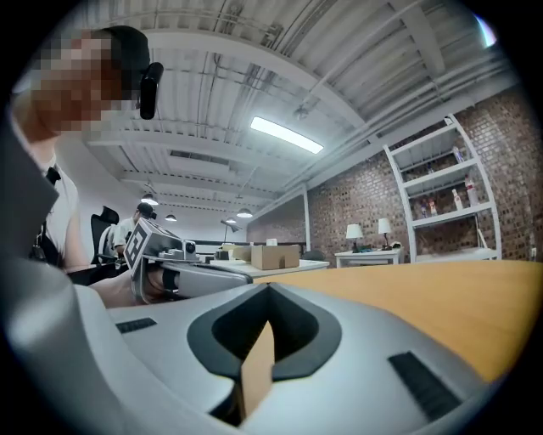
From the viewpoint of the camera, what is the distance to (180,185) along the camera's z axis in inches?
129.78

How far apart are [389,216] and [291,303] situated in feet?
8.757

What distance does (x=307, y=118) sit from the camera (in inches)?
82.69

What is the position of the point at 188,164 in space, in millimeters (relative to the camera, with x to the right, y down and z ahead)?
(-1975, -1262, 2690)

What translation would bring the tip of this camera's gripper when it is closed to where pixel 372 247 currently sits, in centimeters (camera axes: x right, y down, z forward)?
(177.5, 48.8, 169.8)

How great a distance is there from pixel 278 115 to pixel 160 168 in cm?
323.2

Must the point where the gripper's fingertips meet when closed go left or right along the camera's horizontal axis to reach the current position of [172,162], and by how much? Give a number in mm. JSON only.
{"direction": "left", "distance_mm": 2214}

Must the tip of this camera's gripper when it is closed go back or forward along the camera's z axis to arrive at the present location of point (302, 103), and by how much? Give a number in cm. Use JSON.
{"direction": "forward", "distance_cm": 164.1}

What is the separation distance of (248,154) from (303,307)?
297.6 centimetres

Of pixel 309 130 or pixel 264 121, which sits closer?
pixel 264 121

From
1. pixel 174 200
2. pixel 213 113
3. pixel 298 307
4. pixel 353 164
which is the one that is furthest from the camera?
pixel 174 200

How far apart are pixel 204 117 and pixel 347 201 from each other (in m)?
3.051

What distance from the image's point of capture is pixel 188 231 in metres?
3.900

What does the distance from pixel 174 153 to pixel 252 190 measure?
2414 mm

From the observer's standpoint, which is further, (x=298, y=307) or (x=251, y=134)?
(x=251, y=134)

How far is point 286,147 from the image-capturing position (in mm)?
2659

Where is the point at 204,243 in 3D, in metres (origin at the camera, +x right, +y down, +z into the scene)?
(-1.605, 0.678, 2.931)

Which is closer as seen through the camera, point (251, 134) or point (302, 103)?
point (302, 103)

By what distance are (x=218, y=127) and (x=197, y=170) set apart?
1308mm

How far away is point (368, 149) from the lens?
2057 millimetres

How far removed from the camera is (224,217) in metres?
4.427

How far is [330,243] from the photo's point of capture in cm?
239.4

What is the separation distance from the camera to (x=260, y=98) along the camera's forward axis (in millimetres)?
1644

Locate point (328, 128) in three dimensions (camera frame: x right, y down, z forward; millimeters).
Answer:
(1300, -1922, 2341)

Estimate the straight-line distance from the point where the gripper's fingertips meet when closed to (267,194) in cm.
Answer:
410.3

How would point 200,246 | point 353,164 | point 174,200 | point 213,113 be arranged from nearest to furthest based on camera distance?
point 213,113
point 353,164
point 200,246
point 174,200

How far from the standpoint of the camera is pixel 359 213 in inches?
80.00
